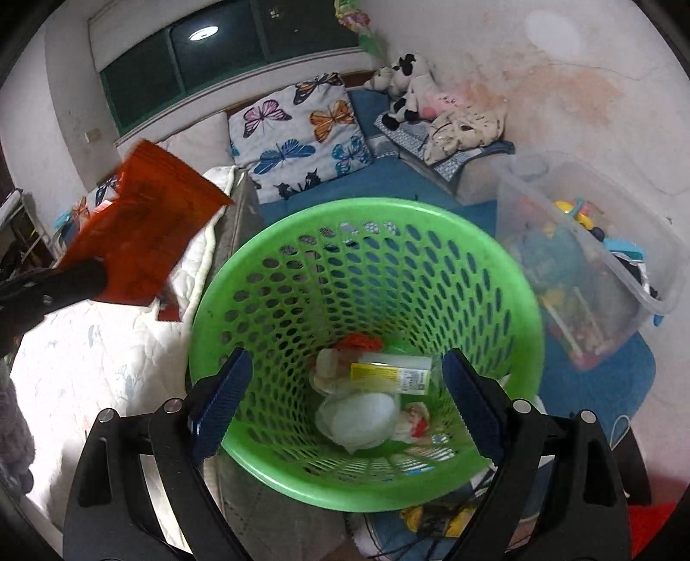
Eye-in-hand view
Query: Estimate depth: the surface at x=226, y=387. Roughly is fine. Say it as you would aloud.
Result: eighty-six millimetres
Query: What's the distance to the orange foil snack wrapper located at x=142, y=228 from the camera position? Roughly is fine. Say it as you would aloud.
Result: ninety-eight millimetres
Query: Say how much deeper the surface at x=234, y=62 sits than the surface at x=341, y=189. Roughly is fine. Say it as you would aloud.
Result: three hundred twelve millimetres
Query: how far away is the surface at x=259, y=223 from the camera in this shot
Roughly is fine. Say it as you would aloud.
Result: four hundred fifty-eight millimetres
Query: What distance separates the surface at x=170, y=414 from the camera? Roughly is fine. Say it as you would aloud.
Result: sixty-one millimetres
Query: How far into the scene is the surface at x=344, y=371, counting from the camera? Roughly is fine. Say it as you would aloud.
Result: three hundred forty-five millimetres
